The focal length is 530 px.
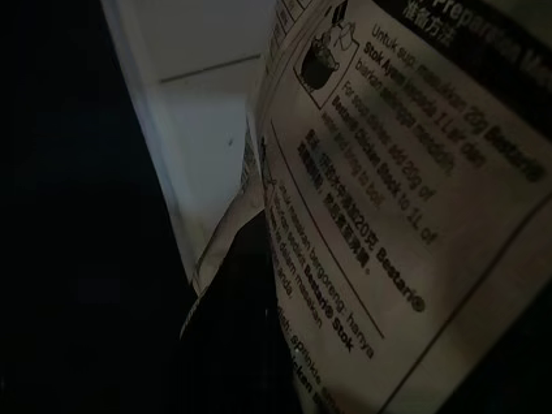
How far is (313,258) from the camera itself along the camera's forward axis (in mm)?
70

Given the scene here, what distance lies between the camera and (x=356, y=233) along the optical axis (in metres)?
0.066

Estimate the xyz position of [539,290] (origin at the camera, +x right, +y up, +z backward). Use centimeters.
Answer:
(3.2, -1.0, -6.3)

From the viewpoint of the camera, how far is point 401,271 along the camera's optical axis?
66 mm

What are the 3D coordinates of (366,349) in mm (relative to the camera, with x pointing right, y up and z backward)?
(11, -17, -66)

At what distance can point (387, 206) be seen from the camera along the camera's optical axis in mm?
64

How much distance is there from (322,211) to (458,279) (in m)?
0.020

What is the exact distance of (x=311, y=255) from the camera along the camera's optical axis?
7.1cm

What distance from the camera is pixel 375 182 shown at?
2.56 inches

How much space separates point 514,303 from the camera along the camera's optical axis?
66mm

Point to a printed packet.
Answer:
[443, 160]

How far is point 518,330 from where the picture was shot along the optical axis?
65mm
